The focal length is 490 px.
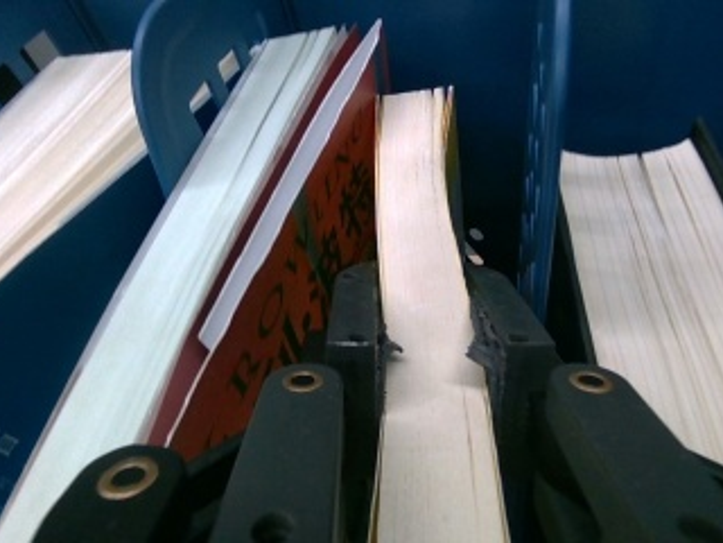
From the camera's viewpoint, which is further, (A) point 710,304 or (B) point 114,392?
(A) point 710,304

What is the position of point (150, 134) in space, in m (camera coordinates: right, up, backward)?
(-0.045, 0.029, -0.106)

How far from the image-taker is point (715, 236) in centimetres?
11.6

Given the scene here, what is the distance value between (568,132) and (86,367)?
164mm

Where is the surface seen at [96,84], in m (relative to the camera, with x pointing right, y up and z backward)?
(-0.083, 0.058, -0.154)

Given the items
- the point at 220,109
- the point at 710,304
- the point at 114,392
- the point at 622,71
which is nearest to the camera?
the point at 114,392

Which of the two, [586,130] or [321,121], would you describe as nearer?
[321,121]

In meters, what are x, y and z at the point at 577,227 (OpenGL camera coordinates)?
(0.057, 0.012, -0.127)

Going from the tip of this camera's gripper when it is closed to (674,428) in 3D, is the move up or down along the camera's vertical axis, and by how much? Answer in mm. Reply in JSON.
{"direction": "down", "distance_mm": 22}

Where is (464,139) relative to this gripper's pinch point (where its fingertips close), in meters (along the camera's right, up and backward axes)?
(0.029, 0.060, -0.078)

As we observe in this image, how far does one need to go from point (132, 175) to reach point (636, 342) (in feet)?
0.41

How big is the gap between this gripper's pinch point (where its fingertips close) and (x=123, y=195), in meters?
0.08

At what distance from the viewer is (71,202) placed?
0.12 metres

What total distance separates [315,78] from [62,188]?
0.223 feet

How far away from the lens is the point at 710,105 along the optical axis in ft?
0.51

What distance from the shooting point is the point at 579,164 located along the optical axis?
0.467 feet

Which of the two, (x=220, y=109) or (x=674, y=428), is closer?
(x=674, y=428)

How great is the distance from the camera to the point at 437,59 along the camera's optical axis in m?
0.17

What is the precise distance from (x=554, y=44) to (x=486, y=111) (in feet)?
0.33

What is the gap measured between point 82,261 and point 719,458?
0.14m

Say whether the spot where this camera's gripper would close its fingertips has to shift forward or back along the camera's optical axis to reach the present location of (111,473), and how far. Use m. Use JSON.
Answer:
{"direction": "back", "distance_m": 0.057}

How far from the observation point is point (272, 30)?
15.5 centimetres

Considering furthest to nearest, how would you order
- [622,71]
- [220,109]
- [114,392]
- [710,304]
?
[622,71] > [220,109] > [710,304] > [114,392]

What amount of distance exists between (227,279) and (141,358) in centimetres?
2.1

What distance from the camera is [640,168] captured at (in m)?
0.14

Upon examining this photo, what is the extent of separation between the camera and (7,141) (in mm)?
142

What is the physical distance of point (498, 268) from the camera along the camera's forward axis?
24.2 cm
